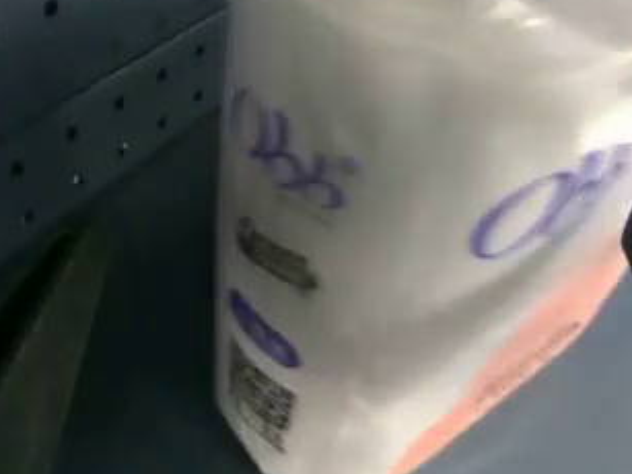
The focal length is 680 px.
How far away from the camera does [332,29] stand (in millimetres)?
90

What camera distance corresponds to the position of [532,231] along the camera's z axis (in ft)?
0.37

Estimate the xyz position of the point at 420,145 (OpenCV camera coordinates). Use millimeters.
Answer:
(15, -13, 94)

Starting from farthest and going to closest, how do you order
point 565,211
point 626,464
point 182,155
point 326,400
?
1. point 182,155
2. point 626,464
3. point 326,400
4. point 565,211

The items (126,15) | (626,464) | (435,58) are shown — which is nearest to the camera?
(435,58)

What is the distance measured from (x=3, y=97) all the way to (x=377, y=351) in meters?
0.17

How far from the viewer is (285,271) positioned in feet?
0.41

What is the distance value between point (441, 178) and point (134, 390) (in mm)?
159

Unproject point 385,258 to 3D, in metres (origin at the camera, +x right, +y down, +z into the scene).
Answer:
(0.012, 0.003, 0.110)

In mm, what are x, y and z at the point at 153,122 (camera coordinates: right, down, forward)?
(-71, -51, 297)

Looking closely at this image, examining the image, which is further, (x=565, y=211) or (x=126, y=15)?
(x=126, y=15)

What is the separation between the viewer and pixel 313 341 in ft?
0.44

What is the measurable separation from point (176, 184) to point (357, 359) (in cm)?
18.0

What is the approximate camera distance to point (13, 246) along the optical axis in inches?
10.00

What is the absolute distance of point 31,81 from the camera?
0.765ft

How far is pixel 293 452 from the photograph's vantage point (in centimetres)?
17.5

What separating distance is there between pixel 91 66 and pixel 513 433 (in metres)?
0.20

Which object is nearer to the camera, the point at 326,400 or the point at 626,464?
the point at 326,400

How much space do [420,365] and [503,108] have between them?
0.212 ft

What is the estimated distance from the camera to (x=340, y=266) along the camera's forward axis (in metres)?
0.12

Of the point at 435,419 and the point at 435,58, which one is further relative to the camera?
the point at 435,419

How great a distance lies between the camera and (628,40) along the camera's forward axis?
0.10m
